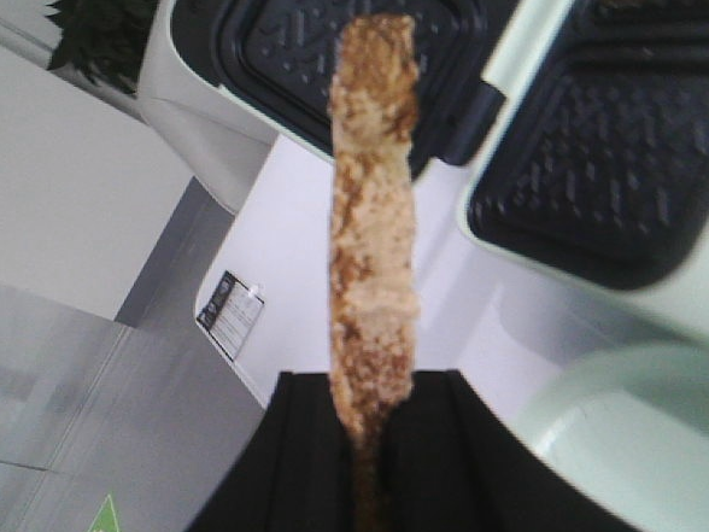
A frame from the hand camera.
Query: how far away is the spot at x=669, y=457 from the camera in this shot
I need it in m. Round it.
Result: approx. 0.27 m
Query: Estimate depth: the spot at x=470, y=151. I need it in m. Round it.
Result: approx. 0.36 m
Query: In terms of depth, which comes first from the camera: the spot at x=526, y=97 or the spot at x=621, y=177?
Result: the spot at x=621, y=177
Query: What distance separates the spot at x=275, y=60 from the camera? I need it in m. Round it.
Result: approx. 0.31 m
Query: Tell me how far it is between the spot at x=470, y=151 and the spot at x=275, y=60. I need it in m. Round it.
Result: approx. 0.13 m
